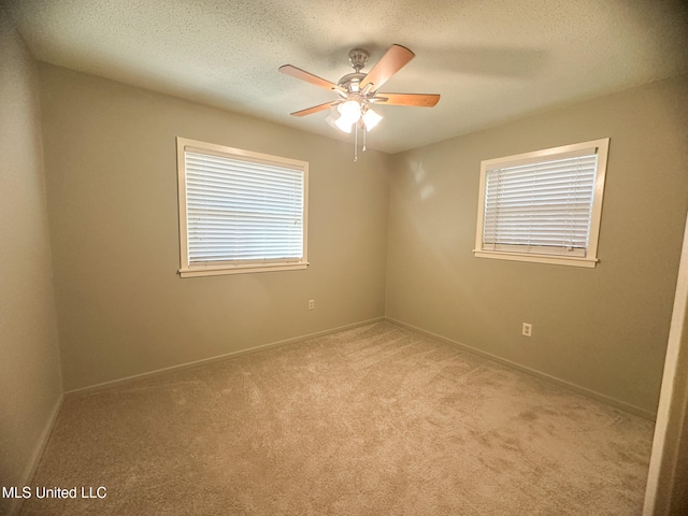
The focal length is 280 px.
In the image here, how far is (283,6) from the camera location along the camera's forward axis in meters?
1.39

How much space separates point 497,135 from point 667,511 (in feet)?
9.44

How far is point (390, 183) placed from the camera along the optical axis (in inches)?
156

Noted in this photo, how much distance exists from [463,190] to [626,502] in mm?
2649

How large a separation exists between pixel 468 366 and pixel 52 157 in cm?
389

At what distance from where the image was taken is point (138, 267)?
7.59 ft

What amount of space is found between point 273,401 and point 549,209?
291cm

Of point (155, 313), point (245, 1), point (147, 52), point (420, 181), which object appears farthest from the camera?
point (420, 181)

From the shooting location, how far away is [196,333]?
262 cm

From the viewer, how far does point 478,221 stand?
301 cm

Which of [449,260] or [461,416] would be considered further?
[449,260]

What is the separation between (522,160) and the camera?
2.65 m

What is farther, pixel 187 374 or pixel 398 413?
pixel 187 374

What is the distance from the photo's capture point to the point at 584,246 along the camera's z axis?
7.60 ft

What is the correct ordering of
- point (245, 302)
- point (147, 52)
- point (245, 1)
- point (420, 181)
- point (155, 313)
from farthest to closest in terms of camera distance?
point (420, 181) → point (245, 302) → point (155, 313) → point (147, 52) → point (245, 1)

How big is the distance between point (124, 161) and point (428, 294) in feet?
11.1

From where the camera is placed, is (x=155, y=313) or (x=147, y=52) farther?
(x=155, y=313)

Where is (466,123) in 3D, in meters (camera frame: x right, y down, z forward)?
(1.23, -1.36, 2.77)

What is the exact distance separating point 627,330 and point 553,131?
1743 millimetres

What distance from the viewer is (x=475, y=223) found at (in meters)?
3.04

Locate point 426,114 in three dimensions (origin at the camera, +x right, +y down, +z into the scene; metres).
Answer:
(0.77, -1.34, 2.57)

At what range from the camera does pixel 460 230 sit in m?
3.18

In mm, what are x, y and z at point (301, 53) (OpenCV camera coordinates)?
(-271, -1306, 1757)
